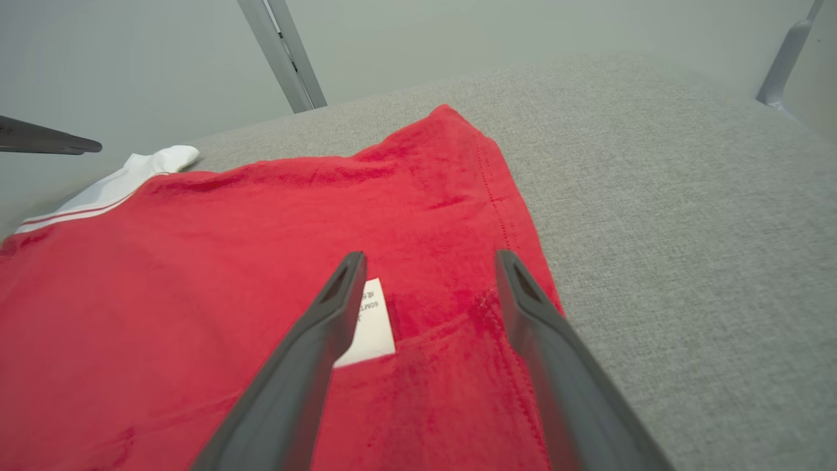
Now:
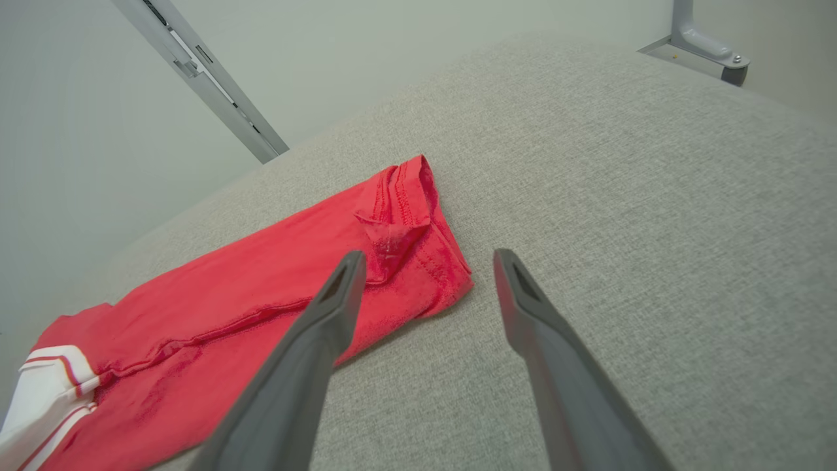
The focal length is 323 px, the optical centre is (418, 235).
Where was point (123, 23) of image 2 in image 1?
out of view
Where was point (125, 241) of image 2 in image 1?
[121, 149]
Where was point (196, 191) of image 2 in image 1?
[212, 117]
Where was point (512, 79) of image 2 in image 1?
[643, 103]
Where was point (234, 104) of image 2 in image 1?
[279, 34]
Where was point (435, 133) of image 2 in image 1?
[539, 141]
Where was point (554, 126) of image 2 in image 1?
[711, 183]
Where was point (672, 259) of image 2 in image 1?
out of view
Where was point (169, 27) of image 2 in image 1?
out of view
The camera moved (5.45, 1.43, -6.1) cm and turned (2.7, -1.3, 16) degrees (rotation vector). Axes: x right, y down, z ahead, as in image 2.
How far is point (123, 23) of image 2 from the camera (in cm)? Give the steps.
Match in image 1: out of view, so can't triangulate
Depth: about 52.1 cm
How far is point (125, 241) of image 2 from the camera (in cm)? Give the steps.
Match in image 1: (121, 149)
Lens distortion: too large to triangulate
Depth: about 76.9 cm
